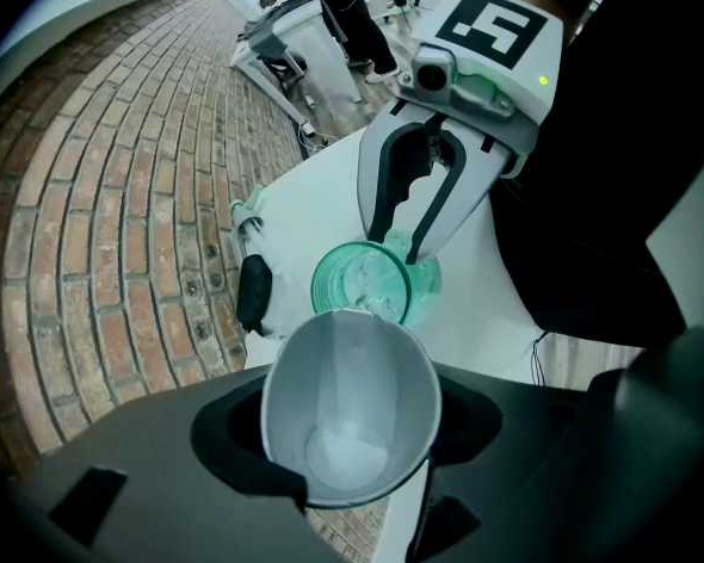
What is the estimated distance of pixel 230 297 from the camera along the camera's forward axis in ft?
1.311

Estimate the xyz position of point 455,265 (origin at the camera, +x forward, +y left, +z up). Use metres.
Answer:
(0.298, -0.184, 0.028)

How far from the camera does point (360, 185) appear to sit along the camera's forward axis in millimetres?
121

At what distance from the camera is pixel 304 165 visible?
37.7cm

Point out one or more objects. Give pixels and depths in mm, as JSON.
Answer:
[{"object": "tilted cup", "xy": [349, 383], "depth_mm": 104}]

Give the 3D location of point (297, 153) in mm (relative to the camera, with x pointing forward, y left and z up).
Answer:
(1050, 370, 880)

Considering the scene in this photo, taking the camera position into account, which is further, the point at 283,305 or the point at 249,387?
the point at 283,305

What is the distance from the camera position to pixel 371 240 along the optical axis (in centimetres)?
12.8

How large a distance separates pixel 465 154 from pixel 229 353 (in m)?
0.500

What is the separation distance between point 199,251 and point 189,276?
0.071 meters

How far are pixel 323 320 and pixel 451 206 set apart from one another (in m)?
0.105

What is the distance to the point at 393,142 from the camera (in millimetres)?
105

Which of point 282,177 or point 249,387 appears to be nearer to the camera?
point 249,387

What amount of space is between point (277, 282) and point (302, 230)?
13.6 centimetres

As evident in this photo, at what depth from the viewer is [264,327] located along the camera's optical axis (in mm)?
427

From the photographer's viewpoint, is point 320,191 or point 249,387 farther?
point 320,191

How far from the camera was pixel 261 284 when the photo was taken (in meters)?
0.365

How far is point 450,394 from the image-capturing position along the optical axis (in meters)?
0.066
